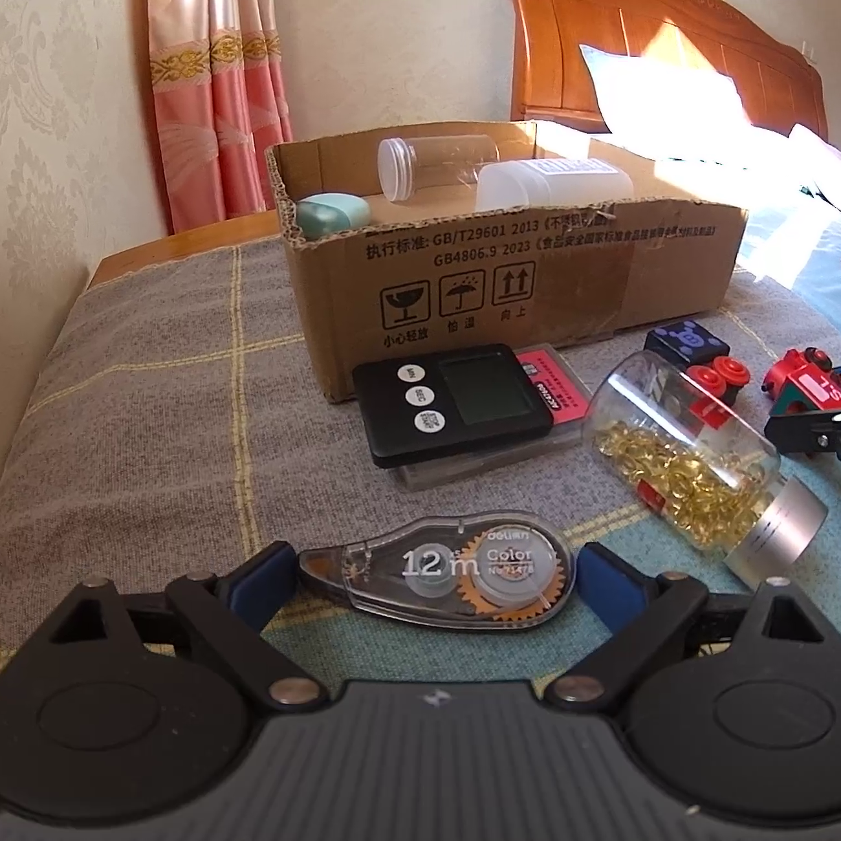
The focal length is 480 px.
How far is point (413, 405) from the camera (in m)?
0.182
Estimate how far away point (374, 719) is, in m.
0.054
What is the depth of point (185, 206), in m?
0.687
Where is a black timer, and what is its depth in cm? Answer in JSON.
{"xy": [425, 407], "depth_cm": 18.2}
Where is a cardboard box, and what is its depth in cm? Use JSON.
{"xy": [440, 275], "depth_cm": 18.3}
